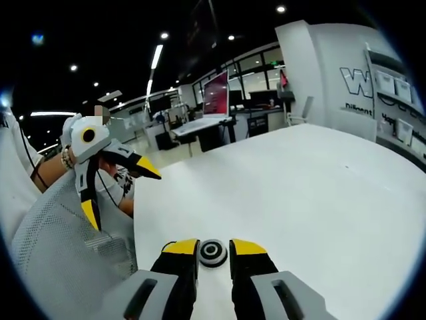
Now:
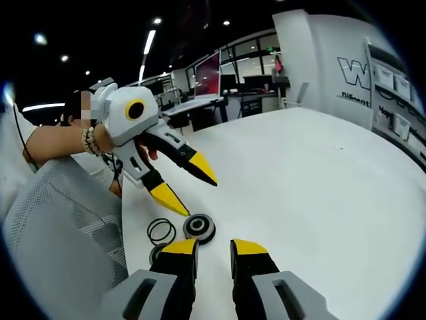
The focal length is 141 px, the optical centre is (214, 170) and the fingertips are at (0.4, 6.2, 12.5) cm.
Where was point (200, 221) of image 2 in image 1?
[213, 246]
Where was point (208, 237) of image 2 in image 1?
[221, 261]
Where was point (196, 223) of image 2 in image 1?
[210, 248]
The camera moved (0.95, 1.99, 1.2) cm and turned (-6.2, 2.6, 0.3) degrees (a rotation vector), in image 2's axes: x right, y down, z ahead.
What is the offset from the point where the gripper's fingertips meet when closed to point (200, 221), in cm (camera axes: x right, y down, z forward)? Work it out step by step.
Match in image 1: (213, 246)
Lens distortion: small
With the camera's turn undone = (213, 246) rotated by (6.2, -2.6, -0.3) degrees = (207, 227)
Shift in x = 207 − 200 = 7 px, too small to triangulate
Depth ≈ 17.9 cm
Right of the camera ≈ -2.0 cm
Down from the camera ≈ 6.8 cm
From the fingertips = (right, down, depth) − fingertips = (-2.0, 6.8, 17.9) − (0.4, 6.2, 12.5) = (-2.4, 0.6, 5.4) cm
Between the fingers? no
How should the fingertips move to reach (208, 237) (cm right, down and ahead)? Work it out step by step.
Match in image 1: (221, 261)
Lens distortion: too large to triangulate
Depth ≈ 16.5 cm
Right of the camera ≈ -0.8 cm
Down from the camera ≈ 8.6 cm
From the fingertips = (right, down, depth) − fingertips = (-0.8, 8.6, 16.5) − (0.4, 6.2, 12.5) = (-1.2, 2.4, 4.0) cm
Between the fingers? no
